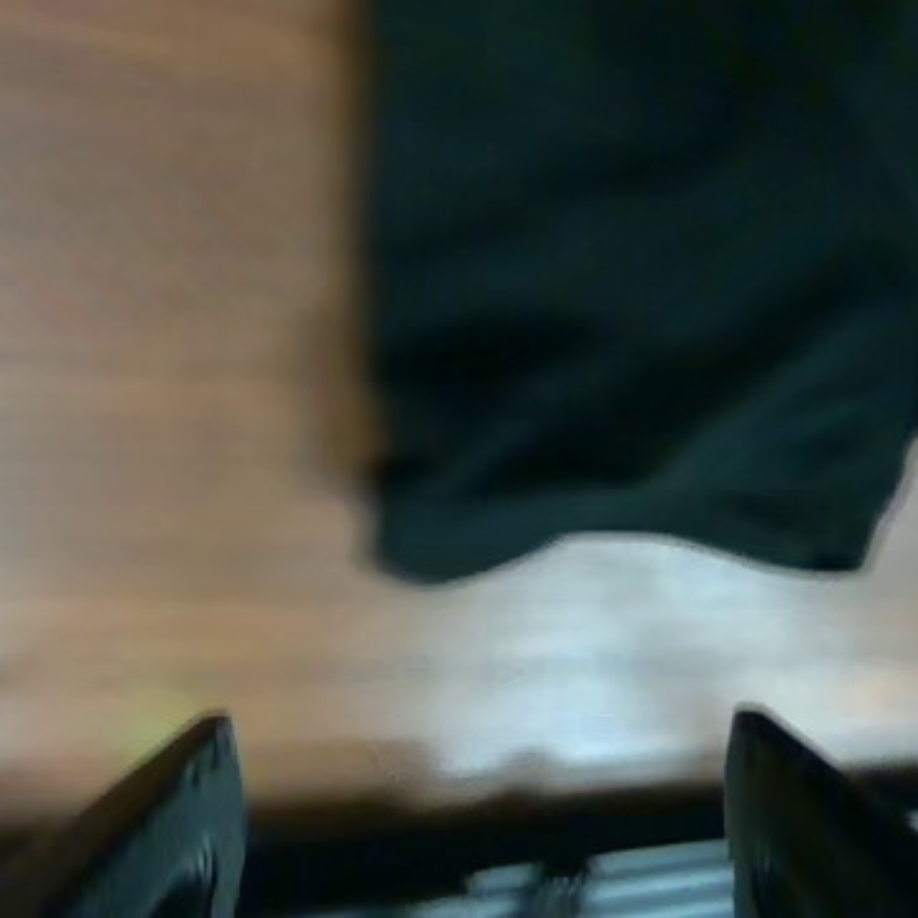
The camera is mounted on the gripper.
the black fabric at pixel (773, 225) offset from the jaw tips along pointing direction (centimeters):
12.4
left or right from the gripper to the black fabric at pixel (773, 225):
right
